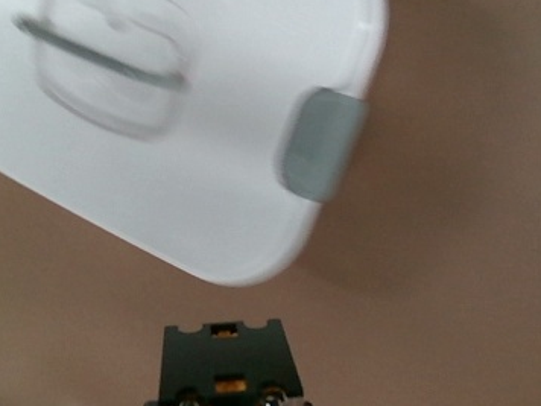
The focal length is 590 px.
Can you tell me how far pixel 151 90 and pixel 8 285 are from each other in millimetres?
407

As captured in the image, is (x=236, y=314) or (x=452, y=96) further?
(x=236, y=314)

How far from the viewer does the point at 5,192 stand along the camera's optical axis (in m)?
0.657

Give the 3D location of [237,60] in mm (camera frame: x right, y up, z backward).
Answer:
(-20, 87, -360)

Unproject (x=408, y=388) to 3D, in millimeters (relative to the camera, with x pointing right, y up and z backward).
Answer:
(123, -166, -520)

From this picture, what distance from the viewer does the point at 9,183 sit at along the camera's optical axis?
651mm

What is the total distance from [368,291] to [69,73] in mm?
302

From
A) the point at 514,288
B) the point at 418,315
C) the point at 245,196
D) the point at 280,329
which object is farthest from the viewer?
the point at 418,315

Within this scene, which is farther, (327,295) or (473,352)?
(327,295)

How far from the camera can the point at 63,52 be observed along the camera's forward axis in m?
0.408

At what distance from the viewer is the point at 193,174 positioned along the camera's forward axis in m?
0.388

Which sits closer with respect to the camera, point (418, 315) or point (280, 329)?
point (280, 329)

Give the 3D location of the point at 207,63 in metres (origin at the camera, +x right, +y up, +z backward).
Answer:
(-0.039, 0.087, -0.369)

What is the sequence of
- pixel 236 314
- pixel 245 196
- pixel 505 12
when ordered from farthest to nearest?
pixel 236 314 → pixel 505 12 → pixel 245 196

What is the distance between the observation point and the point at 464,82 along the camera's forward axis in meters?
0.459

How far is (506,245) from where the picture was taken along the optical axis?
1.537 ft

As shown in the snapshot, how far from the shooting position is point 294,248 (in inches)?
14.96

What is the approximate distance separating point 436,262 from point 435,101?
0.133 meters

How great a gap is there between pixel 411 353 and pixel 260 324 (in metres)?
0.144

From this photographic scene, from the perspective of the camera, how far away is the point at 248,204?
0.377 m

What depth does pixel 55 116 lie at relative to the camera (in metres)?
0.422

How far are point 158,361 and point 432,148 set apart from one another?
35.7 centimetres

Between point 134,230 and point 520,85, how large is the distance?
30.6 centimetres
